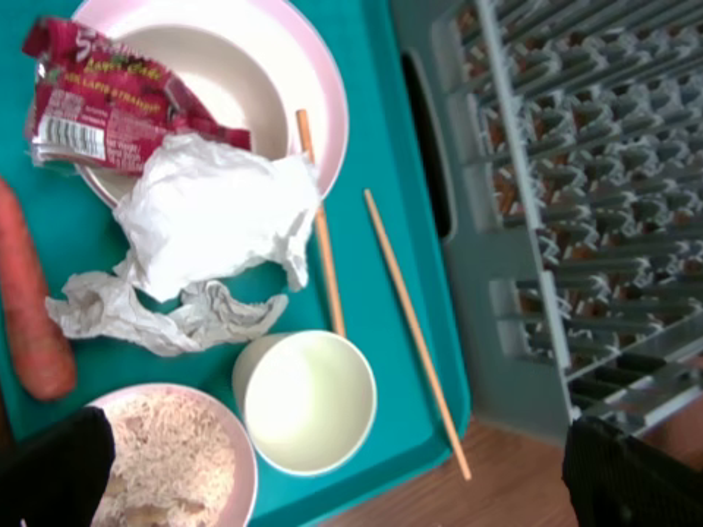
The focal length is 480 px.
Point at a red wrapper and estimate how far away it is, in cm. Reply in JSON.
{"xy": [112, 101], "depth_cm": 25.8}
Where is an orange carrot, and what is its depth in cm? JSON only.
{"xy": [40, 350], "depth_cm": 25.9}
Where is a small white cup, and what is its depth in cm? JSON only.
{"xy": [303, 375], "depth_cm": 29.2}
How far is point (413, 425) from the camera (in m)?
0.380
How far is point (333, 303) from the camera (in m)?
0.335
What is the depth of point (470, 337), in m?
0.382
